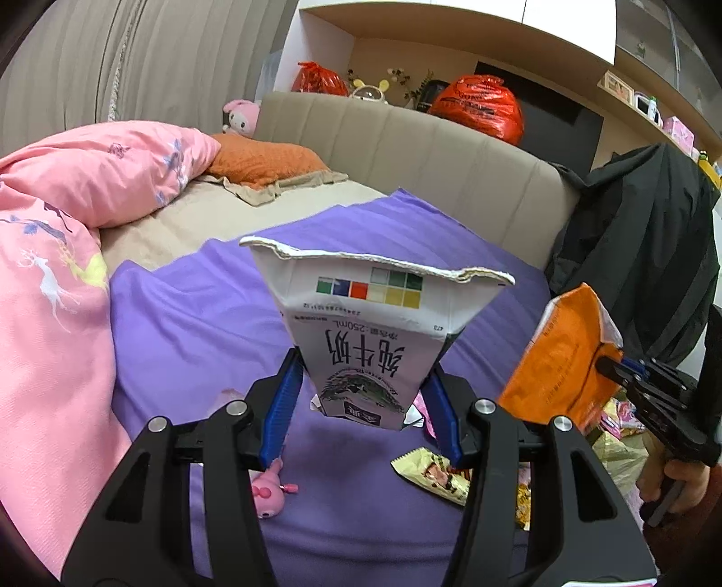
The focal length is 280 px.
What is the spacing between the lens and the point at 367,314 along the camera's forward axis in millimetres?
85

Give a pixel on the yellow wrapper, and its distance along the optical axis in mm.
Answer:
[429,467], 204 mm

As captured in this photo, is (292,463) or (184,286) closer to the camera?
(292,463)

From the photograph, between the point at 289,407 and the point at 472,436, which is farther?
the point at 289,407

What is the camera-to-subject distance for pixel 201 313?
0.973 feet

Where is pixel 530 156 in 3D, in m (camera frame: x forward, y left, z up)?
(0.702, -0.568, 0.433)

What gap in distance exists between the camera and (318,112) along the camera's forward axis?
3.326ft

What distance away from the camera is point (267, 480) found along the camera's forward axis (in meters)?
0.162

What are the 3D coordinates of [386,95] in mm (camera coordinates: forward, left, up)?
(1332, -171, 1132)

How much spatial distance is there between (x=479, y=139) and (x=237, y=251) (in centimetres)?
81.2

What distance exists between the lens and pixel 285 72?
112.0 centimetres

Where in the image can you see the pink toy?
(268,489)

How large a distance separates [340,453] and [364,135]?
103.6 centimetres

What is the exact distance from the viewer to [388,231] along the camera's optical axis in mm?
653

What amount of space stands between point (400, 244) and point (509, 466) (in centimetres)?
57.7

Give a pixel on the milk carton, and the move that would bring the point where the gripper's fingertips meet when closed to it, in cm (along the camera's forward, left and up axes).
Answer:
[370, 334], offset (-4.1, -0.5, 2.0)

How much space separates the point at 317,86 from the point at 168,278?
1257 millimetres

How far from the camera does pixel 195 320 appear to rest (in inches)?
10.98

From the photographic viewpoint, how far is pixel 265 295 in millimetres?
362

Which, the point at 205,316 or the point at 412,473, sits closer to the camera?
the point at 412,473
